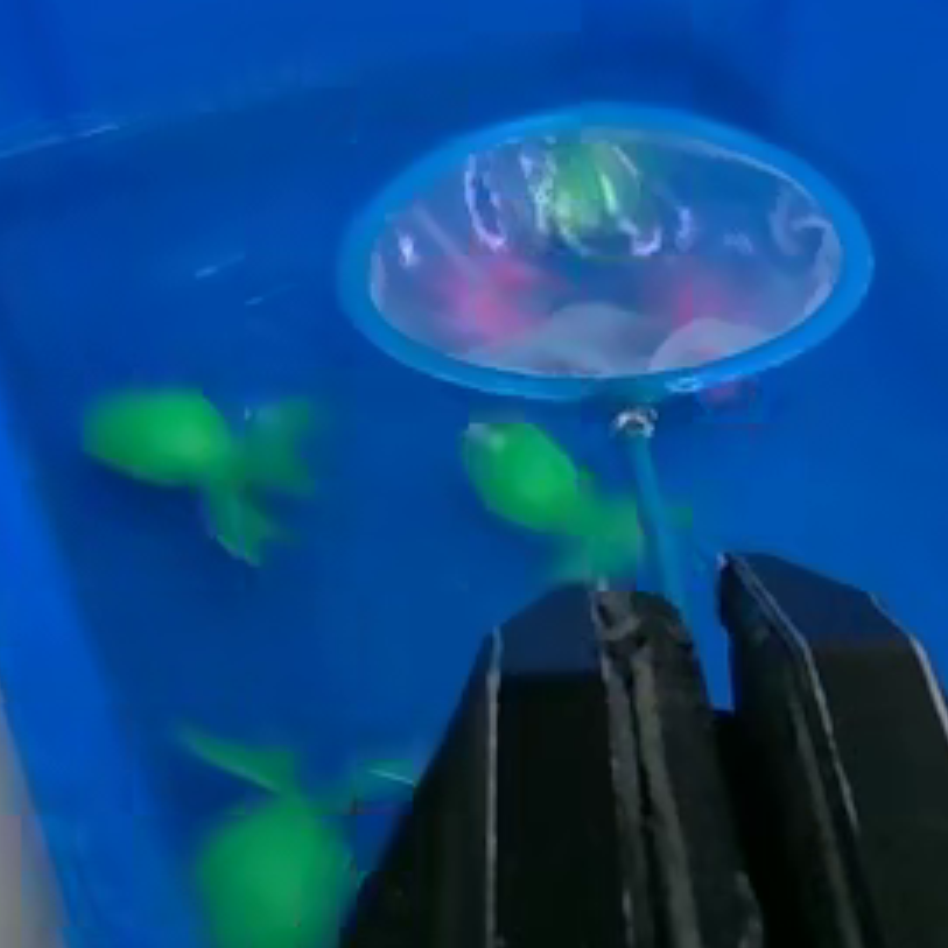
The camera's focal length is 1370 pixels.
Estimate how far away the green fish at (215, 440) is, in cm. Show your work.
Actual span ≈ 3.1 cm
Endpoints: (145, 392), (295, 495)
Span in the image = √((295 − 145)² + (495 − 392)²) = 182 px
Distance from the camera = focal length × actual span / span in the image = 1370 × 3.1 / 182 = 23.3 cm
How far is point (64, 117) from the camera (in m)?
0.262
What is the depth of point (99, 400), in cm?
24.0
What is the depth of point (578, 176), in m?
0.227
